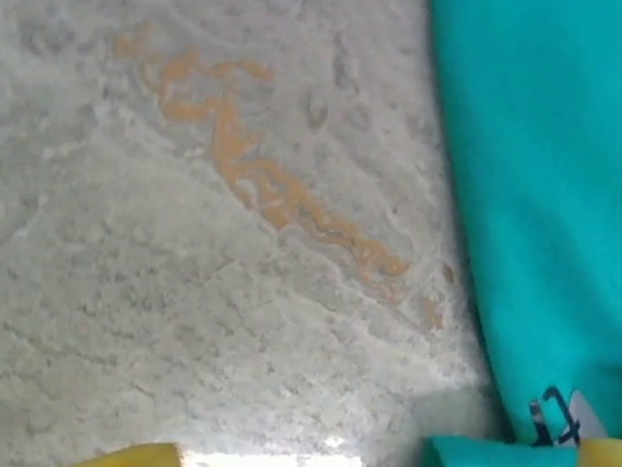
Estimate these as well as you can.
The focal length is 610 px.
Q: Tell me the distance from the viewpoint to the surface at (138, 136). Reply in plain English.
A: From the viewpoint of this photo, the surface at (138, 136) is 0.108 m away.
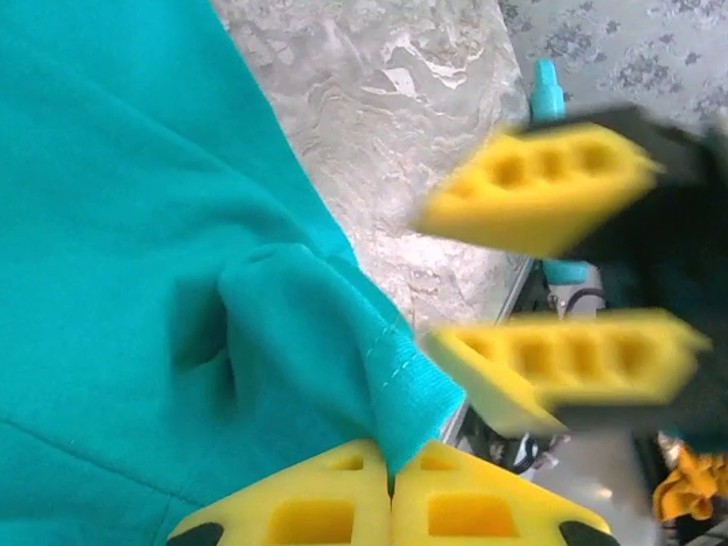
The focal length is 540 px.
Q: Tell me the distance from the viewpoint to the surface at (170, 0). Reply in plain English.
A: From the viewpoint of this photo, the surface at (170, 0) is 0.216 m away.
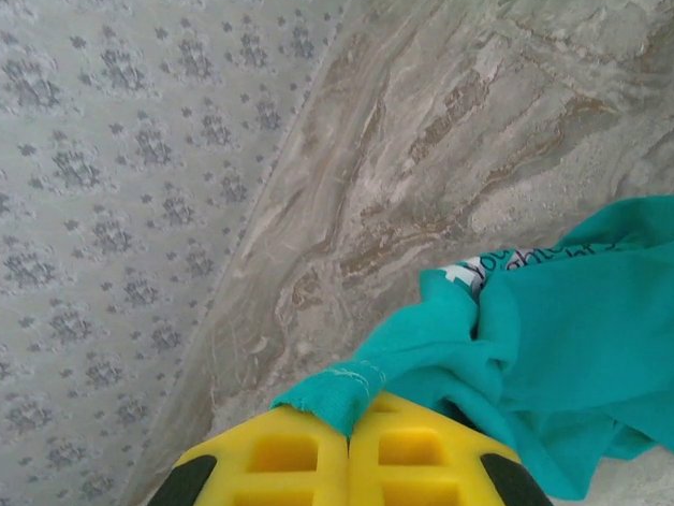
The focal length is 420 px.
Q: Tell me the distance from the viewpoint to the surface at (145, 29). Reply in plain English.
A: From the viewpoint of this photo, the surface at (145, 29) is 0.448 m away.
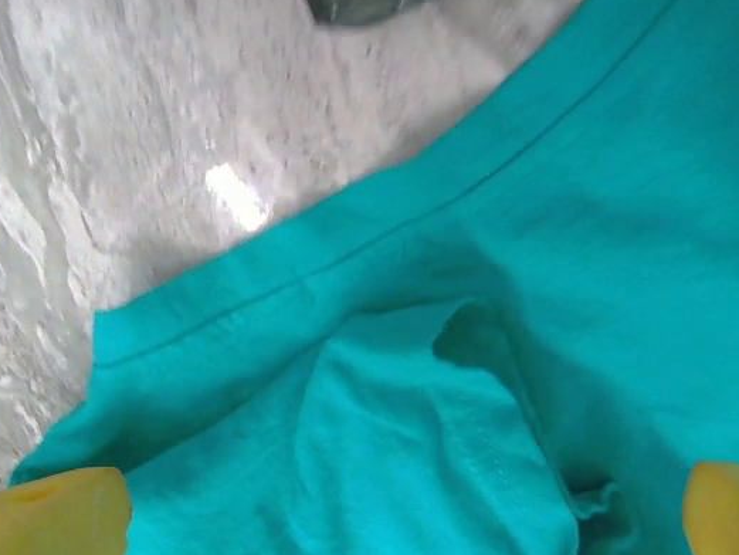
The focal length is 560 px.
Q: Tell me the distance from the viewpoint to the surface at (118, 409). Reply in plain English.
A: From the viewpoint of this photo, the surface at (118, 409) is 0.165 m away.
